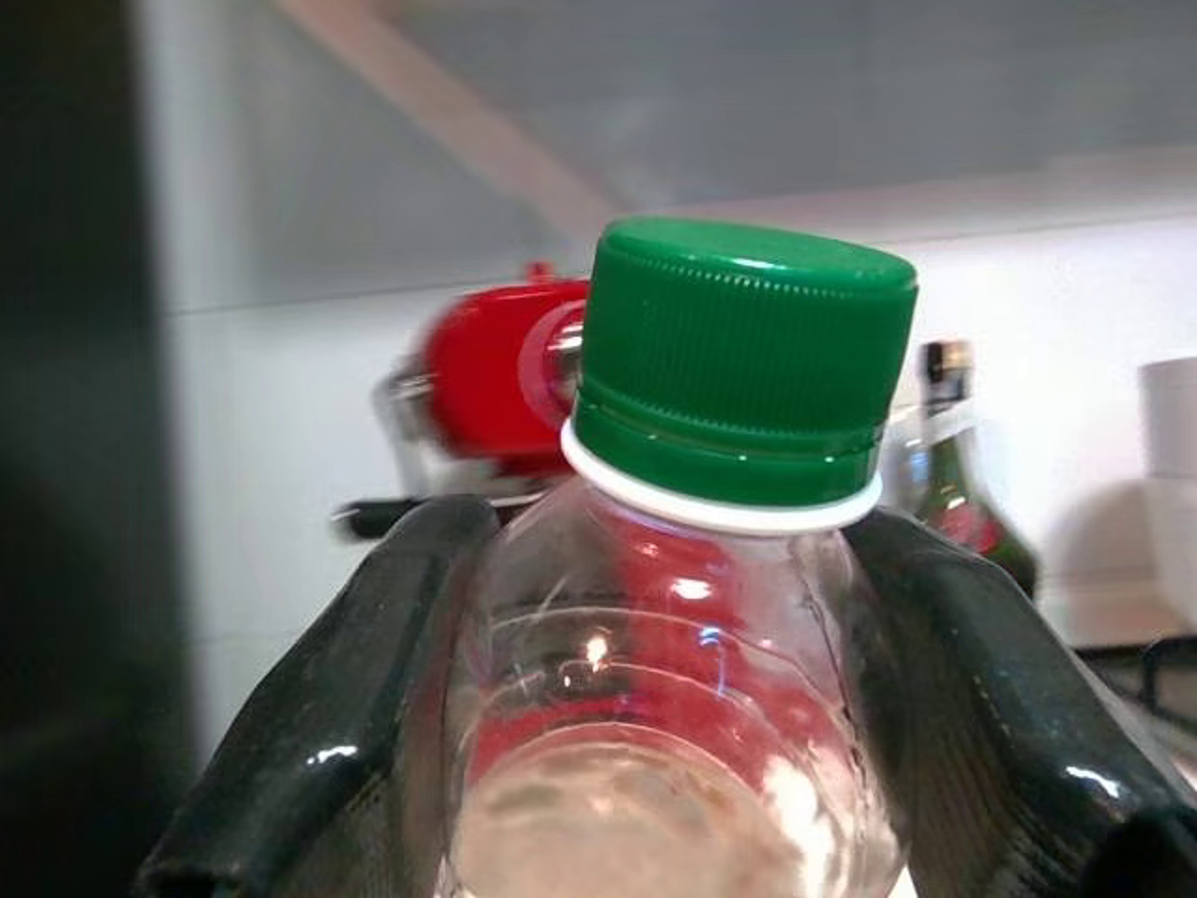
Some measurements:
narrower than 0.6 inches, the green cap?
No.
